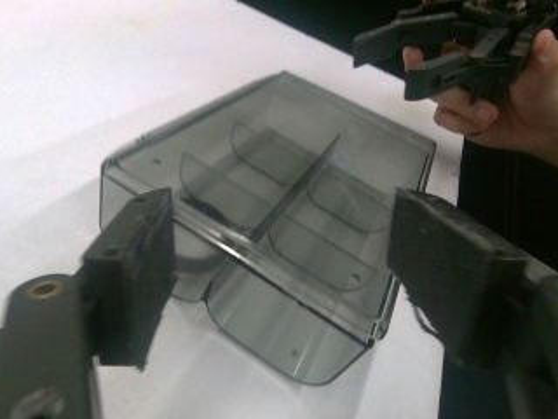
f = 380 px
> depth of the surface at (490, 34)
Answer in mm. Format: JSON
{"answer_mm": 282}
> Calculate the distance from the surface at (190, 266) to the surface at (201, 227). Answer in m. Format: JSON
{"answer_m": 0.021}
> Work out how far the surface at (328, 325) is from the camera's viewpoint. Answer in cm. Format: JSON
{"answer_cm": 13.4}
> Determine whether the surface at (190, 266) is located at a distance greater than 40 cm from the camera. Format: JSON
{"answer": false}
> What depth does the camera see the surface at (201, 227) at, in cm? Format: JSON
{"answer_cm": 14.0}
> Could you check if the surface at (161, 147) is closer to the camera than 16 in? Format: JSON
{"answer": true}
